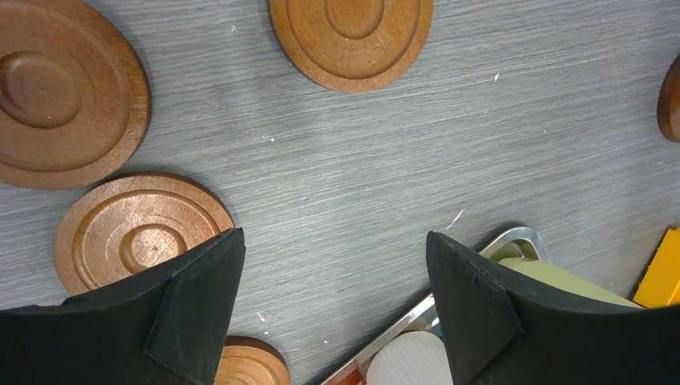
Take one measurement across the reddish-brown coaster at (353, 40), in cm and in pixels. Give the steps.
Physical size ≈ 9.7 cm
Opposite edges: (282, 46), (422, 46)
Size in pixels = 422 − 282 = 140 px
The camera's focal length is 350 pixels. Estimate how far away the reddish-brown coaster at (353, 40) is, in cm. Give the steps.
Distance = focal length × physical size ÷ size in pixels = 350 × 9.7 ÷ 140 = 24.2 cm
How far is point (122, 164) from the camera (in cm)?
20.7
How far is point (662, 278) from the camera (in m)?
0.41
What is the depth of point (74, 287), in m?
0.22
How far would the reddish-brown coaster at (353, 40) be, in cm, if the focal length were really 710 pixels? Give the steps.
Distance = focal length × physical size ÷ size in pixels = 710 × 9.7 ÷ 140 = 49.2 cm
